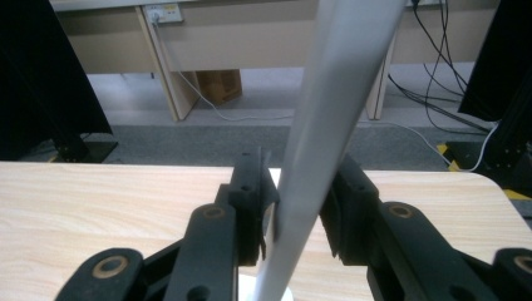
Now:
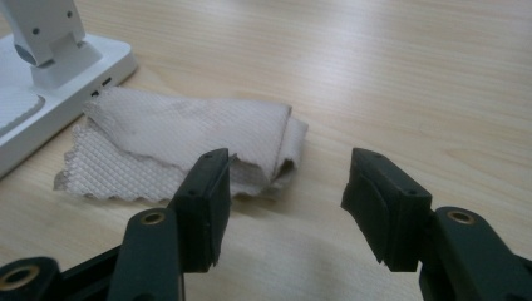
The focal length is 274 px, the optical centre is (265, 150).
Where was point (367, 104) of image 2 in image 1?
out of view
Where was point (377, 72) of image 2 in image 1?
out of view
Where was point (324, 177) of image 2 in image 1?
out of view
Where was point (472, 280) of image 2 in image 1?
on the gripper
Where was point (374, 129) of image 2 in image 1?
out of view
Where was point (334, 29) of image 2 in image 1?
out of view
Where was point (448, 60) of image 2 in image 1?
out of view
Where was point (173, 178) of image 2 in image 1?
out of view
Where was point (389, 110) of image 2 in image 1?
out of view
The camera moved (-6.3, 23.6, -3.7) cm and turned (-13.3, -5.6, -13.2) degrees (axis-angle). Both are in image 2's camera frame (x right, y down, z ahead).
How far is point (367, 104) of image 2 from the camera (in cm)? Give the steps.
Match in image 1: out of view, so can't triangulate
Estimated depth ~ 19.8 cm
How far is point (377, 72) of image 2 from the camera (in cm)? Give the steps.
Match in image 1: out of view, so can't triangulate
Estimated depth ~ 22.3 cm
